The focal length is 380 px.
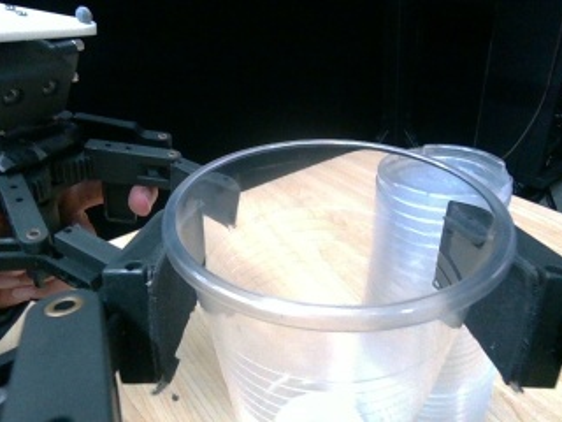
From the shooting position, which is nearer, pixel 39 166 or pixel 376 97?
pixel 39 166

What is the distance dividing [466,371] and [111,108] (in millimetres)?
860

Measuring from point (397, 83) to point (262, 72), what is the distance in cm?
57.9

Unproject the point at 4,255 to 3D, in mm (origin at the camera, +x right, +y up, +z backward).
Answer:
(-101, -16, -140)

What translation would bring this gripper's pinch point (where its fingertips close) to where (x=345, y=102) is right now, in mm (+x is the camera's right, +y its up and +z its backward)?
(207, 372, -1177)

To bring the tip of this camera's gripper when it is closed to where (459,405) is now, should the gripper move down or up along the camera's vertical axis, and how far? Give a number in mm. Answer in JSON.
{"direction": "down", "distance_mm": 82}

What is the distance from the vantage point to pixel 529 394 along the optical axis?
0.25 meters

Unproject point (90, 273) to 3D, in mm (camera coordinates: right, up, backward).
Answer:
(-69, -23, -138)

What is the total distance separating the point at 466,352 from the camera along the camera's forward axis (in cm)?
16.1

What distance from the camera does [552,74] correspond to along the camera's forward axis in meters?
1.17

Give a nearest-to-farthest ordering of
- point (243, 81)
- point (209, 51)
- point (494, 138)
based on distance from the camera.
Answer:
point (209, 51), point (243, 81), point (494, 138)

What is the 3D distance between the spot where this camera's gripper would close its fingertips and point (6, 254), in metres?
0.12

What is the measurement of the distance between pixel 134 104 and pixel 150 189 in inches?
28.98

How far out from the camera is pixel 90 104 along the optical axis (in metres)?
0.81

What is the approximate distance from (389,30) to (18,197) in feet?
4.50

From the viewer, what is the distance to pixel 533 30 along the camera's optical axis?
3.729 feet

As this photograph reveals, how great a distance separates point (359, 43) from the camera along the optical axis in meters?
1.24

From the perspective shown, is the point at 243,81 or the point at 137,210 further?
the point at 243,81

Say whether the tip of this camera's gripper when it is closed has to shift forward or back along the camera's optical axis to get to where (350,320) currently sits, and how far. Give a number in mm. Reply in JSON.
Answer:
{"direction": "back", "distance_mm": 58}

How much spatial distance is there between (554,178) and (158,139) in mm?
1671

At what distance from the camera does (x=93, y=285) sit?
0.14m

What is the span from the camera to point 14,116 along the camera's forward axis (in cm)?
17.9

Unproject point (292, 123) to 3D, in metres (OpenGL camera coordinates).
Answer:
(0.035, 0.266, -1.171)

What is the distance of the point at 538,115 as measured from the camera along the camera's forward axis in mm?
1248

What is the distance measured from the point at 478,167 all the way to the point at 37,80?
197mm

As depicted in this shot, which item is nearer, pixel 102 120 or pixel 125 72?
pixel 102 120

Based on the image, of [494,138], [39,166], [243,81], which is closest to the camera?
[39,166]
